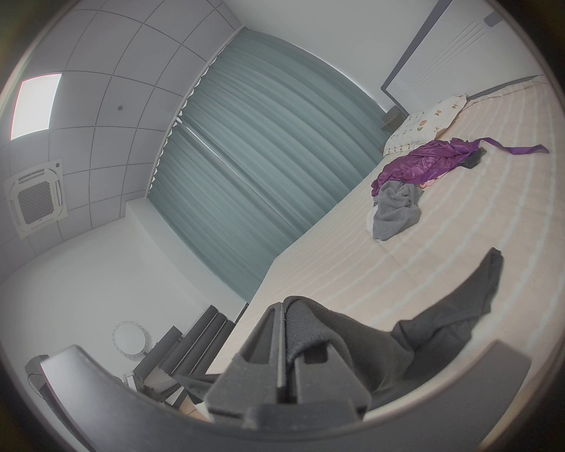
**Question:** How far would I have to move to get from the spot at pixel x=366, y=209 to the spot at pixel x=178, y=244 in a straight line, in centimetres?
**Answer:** approx 278.8 centimetres

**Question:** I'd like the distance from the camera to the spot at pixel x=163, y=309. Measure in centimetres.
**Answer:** It's 175.2 centimetres away.

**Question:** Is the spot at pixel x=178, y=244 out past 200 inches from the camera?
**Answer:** no

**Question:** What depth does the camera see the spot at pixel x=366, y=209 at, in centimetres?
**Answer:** Roughly 71.1 centimetres.

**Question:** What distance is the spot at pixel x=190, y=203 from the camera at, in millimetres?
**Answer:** That's 2133 millimetres.

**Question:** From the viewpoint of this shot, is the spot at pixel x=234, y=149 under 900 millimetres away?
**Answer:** no

